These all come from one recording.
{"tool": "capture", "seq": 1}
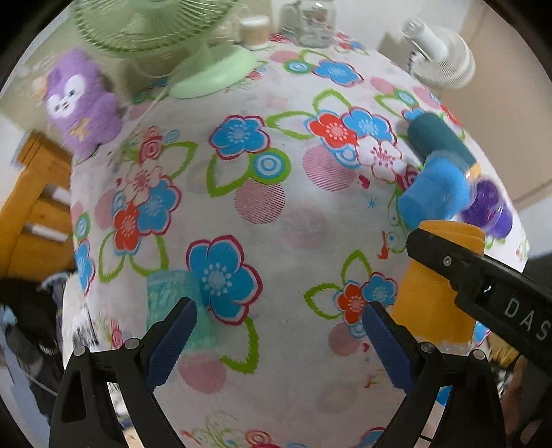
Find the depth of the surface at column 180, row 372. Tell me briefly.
Around 0.188 m.
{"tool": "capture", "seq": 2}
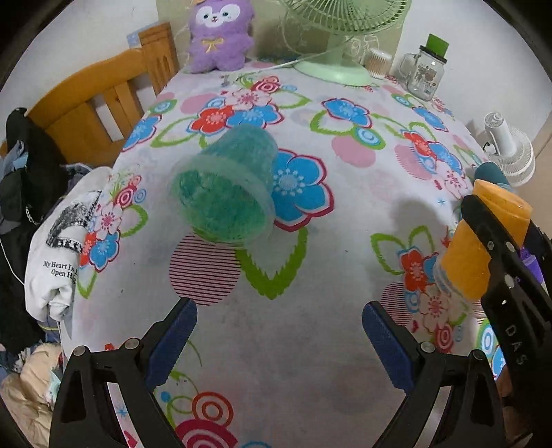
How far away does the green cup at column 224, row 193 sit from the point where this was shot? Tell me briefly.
Estimated at 0.165 m.
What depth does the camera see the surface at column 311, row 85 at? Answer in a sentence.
It's roughly 0.295 m from the lens.
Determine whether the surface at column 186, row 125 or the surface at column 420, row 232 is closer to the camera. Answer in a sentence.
The surface at column 420, row 232 is the nearer one.
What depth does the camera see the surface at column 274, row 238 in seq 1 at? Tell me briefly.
Maybe 0.215 m.
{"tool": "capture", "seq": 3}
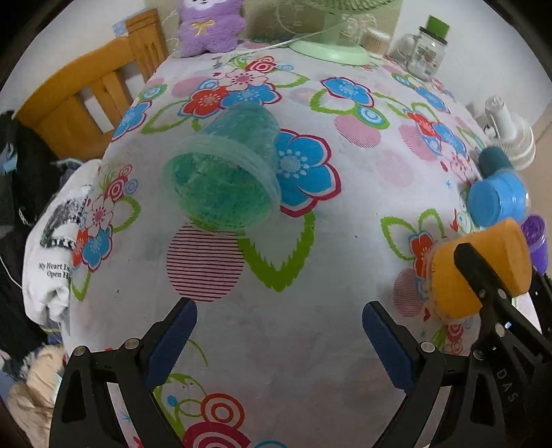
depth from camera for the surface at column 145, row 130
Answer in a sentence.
I'd say 0.191 m.
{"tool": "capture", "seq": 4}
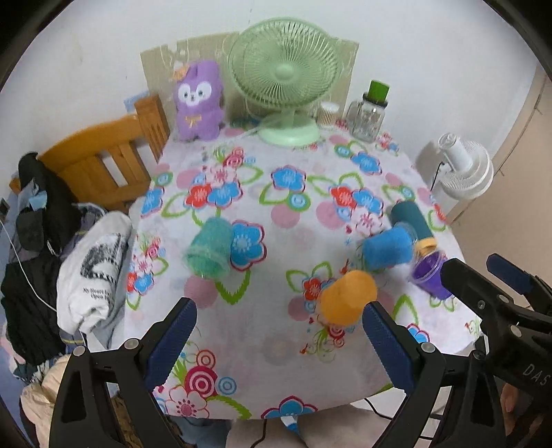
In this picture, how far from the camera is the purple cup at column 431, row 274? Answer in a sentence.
The camera is 0.274 m from the purple cup at column 431, row 274.
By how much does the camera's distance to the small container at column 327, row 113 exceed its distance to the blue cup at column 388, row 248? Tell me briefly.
by 0.212 m
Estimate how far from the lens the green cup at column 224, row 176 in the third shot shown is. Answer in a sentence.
That's 0.149 m.
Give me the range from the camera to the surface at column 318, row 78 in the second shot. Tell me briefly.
Around 0.313 m.
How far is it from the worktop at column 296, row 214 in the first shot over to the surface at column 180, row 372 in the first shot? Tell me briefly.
Approximately 0.222 m.
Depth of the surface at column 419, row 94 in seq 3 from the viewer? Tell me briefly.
Estimated at 0.260 m.
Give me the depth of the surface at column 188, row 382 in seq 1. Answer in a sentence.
I'd say 0.185 m.
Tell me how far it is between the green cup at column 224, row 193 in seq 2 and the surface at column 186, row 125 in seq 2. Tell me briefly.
Just about 0.152 m.
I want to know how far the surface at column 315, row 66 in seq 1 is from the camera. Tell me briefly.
About 0.277 m.
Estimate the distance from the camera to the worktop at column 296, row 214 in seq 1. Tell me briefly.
Somewhere near 0.219 m.
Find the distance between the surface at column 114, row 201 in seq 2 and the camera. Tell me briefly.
Maybe 0.176 m.
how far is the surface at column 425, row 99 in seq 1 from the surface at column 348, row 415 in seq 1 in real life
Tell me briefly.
Roughly 0.506 m in a straight line.
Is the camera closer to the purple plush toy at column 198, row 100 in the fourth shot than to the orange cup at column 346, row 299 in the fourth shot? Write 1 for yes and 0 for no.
0
